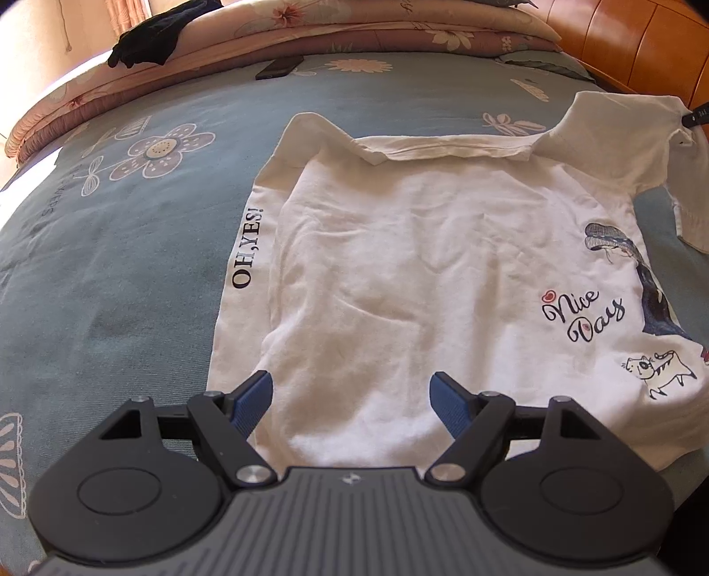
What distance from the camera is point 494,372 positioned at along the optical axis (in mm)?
194

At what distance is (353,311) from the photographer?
20.3cm

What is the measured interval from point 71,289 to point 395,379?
1.071 ft

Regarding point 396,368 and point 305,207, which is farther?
point 305,207

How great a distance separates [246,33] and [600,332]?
96.0 cm

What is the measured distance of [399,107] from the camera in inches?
17.55

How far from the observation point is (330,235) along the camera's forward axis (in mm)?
236

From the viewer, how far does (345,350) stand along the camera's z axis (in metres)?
0.187

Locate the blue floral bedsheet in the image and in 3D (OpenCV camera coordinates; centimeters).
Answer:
(132, 275), at (-20.1, -2.1, 25.6)

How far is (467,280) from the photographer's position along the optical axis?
0.776 ft

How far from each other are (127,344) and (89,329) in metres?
0.055

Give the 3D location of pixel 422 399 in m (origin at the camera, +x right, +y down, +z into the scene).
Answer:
(0.041, 0.058, 0.179)

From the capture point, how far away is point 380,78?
21.52 inches

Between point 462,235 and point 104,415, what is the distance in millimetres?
321

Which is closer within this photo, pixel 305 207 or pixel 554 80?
pixel 305 207

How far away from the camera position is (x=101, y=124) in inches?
22.47

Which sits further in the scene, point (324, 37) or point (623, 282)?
point (324, 37)

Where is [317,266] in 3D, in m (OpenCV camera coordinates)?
(-0.021, -0.020, 0.211)
